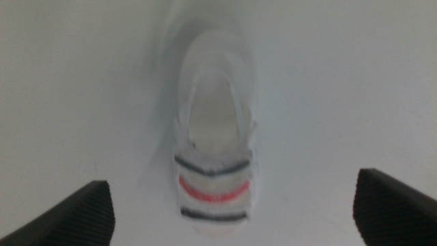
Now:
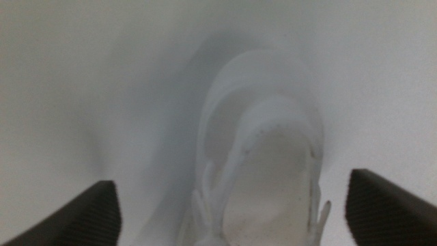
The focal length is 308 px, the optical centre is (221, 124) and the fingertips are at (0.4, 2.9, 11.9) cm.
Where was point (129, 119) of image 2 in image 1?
[135, 87]
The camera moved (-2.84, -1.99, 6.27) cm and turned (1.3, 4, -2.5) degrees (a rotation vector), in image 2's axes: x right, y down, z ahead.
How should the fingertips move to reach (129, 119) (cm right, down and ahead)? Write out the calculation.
Match in image 1: (135, 87)
Lens distortion: small
Without the rotation = (135, 87) rotated by (-1.3, -4, 2.5) degrees = (113, 89)
Disparity in y = 89 - 119 = -30 px
Pixels from centre = 89 - 124 = -35 px
Depth = (focal length * move down - pixels from centre * move ahead) / disparity = (308 * (-1.99) - (-35) * 6.27) / (-30) = (-612.92 - (-219.45)) / (-30) = -393.47 / (-30) = 13.1 cm
Right of the camera = (x - centre x) * depth / focal length = (129 - 221) * 13.1 / 308 = -3.9 cm
Down from the camera = (y - centre y) * depth / focal length = (119 - 124) * 13.1 / 308 = -0.2 cm
Offset = (right, down, depth) - fingertips = (-3.9, -0.2, 13.1) - (0.4, 2.9, 11.9) = (-4.3, -3.1, 1.2) cm
Would closing now pinch that exact spot? no
